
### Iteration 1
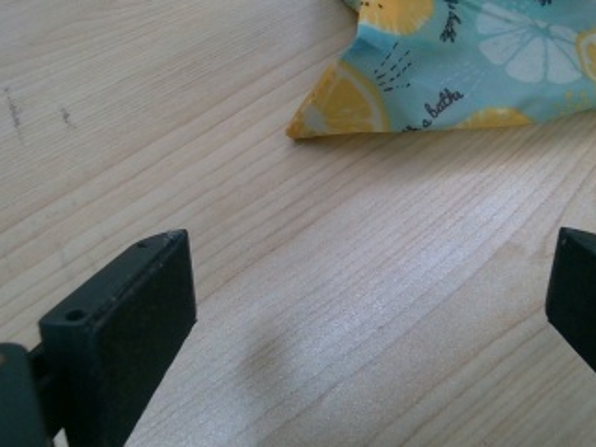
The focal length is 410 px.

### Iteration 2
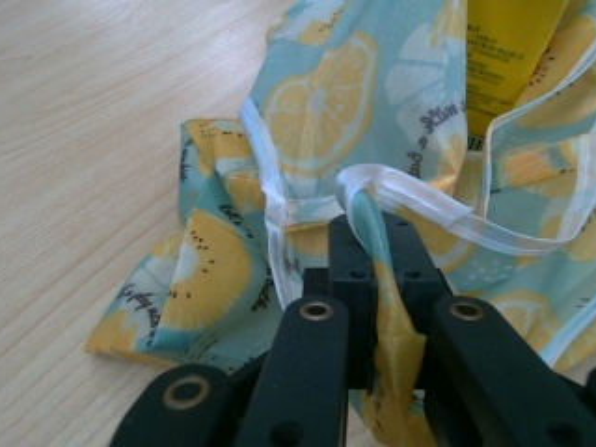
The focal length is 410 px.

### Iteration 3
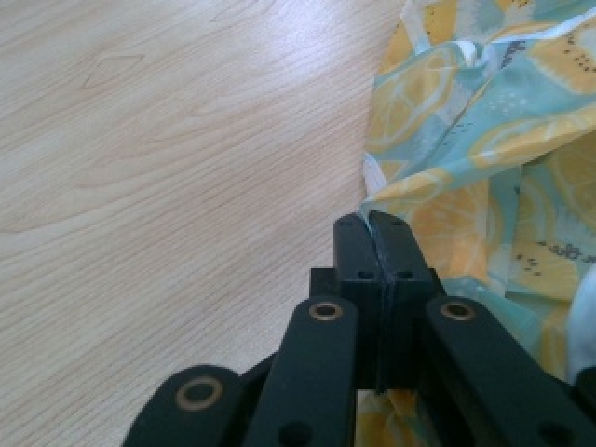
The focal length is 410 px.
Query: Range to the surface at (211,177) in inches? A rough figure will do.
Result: 6in
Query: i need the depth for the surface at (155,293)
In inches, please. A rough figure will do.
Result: 5in
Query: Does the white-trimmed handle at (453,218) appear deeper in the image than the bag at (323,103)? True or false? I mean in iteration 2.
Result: false
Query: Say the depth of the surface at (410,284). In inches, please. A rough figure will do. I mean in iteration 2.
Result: 3in
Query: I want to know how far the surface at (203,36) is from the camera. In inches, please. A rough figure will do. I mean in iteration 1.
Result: 8in
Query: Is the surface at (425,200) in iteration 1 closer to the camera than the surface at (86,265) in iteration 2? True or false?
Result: true
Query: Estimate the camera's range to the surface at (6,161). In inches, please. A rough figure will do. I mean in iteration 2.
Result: 9in
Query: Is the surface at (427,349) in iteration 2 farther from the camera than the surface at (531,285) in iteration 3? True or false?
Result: false
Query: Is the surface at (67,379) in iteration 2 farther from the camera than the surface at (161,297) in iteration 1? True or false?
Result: true
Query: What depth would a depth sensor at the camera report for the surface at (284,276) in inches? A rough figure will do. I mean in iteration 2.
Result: 5in
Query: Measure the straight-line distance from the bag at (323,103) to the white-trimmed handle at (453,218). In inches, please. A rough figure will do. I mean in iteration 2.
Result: 3in
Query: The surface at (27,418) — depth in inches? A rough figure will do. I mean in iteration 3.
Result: 5in
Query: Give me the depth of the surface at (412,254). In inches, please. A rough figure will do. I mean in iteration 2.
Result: 3in
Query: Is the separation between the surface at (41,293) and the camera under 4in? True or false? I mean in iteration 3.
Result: false
